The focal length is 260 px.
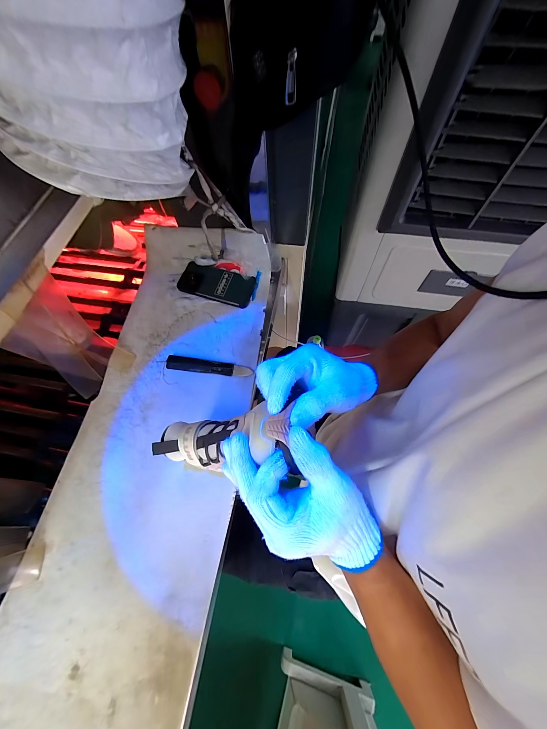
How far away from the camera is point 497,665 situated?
0.166 meters

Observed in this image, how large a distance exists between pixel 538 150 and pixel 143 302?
0.774 metres

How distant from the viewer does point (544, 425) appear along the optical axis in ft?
0.521

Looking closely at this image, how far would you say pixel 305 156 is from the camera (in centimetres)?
44.0

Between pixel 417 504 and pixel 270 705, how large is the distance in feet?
4.489

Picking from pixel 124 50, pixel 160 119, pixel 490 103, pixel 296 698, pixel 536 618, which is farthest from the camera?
pixel 296 698

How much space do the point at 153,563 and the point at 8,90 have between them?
0.573 meters

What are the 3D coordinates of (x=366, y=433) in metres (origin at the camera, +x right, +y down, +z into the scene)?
(0.126, 0.094, 0.360)

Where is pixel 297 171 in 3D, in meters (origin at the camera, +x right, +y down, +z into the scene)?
(0.042, -0.341, 0.467)

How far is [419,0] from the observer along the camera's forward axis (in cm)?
35.1

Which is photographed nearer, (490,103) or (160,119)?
(160,119)

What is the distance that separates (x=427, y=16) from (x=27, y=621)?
0.991 metres

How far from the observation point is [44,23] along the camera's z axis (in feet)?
0.654

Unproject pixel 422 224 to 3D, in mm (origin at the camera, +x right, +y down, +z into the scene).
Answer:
(326, -308, 580)

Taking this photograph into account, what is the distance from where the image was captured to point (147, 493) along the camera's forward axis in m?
0.439

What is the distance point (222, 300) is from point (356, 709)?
4.039 ft

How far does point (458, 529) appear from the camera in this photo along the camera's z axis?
185mm

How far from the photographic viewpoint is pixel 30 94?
0.239m

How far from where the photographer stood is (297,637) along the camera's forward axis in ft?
3.048

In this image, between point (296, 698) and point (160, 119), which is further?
point (296, 698)

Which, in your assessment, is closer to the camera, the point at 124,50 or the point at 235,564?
the point at 124,50

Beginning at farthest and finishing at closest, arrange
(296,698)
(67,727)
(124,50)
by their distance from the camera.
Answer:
1. (296,698)
2. (67,727)
3. (124,50)

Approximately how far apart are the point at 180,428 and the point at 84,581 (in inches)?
11.19
